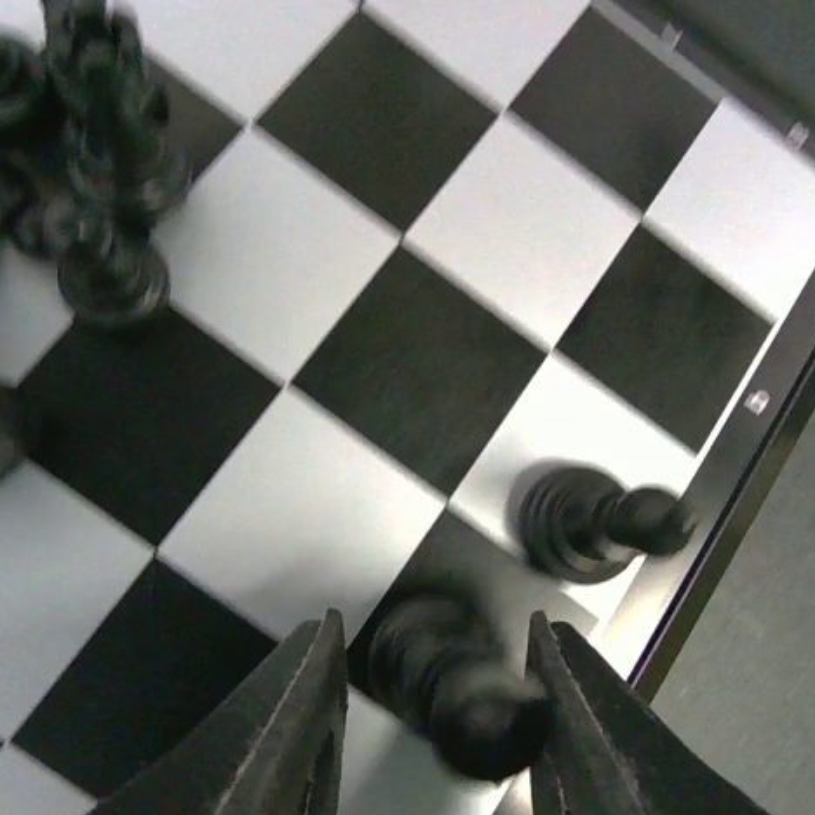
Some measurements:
Operator: Relative to the gripper's current aim, how far over and up or down is the glossy checked board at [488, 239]?
Robot: Right by 0.8 cm, up by 4.9 cm
Operator: How far the fingers are from the black pawn at [437, 669]?
Robot: About 0.9 cm
Operator: How much approach distance remains between the fingertips and the glossy checked board?
Robot: About 4.8 cm
